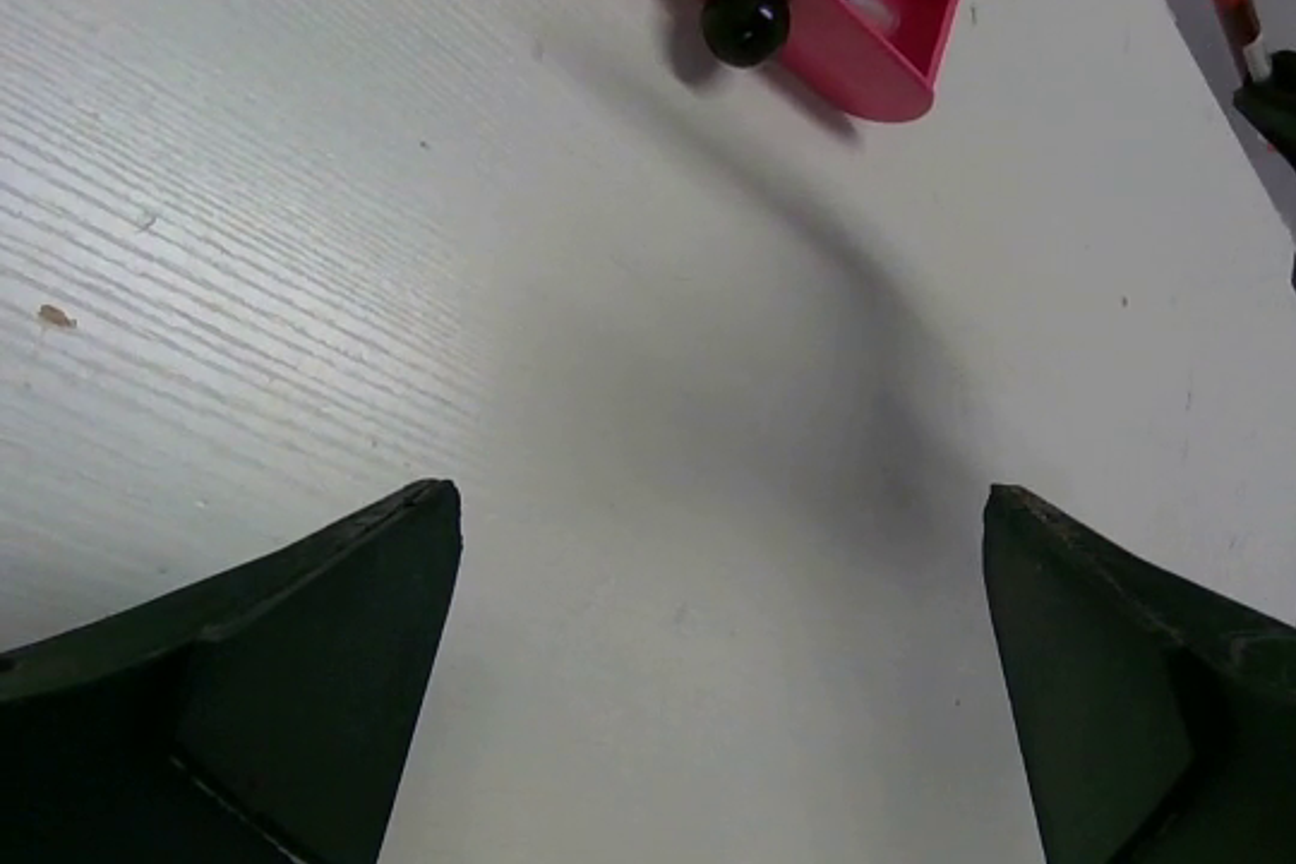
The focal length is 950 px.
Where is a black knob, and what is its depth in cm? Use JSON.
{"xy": [745, 18], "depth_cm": 31.3}
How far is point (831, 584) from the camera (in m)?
0.381
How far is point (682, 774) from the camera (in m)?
0.326
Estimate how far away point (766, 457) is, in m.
0.358
